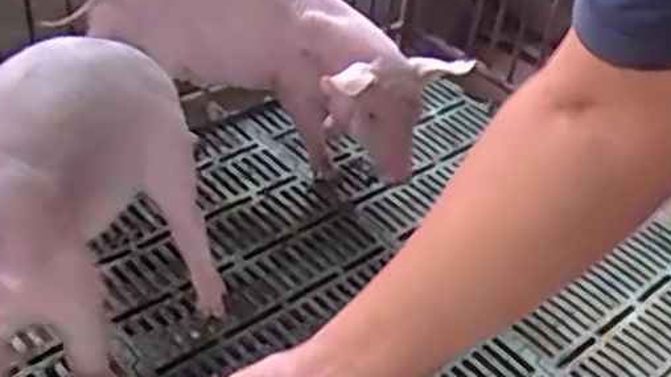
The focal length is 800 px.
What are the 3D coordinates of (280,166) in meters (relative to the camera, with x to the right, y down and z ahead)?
(-0.087, -0.035, 1.315)

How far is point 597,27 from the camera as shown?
0.322m

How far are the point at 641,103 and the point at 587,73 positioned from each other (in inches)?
1.15

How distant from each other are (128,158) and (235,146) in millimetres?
432

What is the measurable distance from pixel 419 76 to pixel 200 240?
367mm

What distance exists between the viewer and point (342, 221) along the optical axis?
120.2 cm

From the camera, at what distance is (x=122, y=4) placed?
1.093 metres

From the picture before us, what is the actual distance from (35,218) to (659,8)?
25.29 inches

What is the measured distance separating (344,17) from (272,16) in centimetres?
10.0

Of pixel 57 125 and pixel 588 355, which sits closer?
pixel 57 125

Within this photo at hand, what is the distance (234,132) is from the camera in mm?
1381

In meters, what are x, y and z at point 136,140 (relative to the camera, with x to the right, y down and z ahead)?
(-0.223, -0.053, 0.925)

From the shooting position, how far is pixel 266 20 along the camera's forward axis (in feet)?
3.632

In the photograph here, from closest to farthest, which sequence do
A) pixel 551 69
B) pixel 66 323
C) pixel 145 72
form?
pixel 551 69 → pixel 66 323 → pixel 145 72

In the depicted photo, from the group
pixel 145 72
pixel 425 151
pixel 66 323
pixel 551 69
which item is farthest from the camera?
pixel 425 151

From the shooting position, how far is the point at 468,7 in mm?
1645

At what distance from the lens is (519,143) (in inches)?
15.52

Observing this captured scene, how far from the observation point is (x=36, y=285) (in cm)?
73.7

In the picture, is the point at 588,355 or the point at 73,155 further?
the point at 588,355

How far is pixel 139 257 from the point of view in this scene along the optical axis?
1155mm

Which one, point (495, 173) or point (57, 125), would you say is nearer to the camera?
point (495, 173)

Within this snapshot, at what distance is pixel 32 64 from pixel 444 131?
739mm

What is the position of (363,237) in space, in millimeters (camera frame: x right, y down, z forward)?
(43, 73, 1167)
